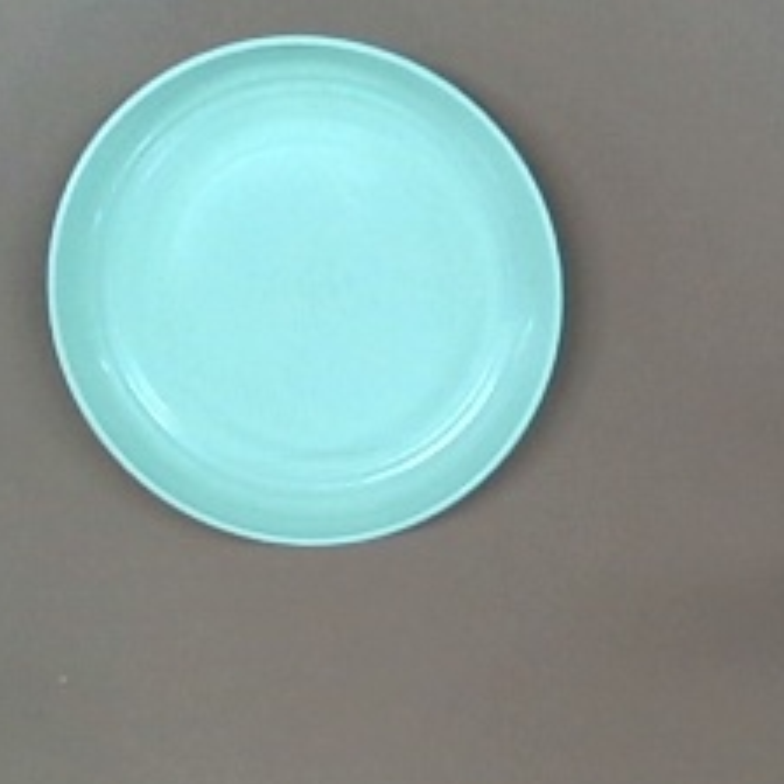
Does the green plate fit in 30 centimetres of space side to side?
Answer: Yes.
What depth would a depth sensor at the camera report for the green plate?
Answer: Approx. 54.4 centimetres.
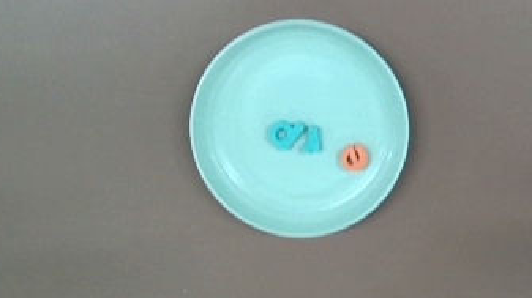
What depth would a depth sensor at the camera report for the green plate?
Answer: Approx. 57.7 centimetres.
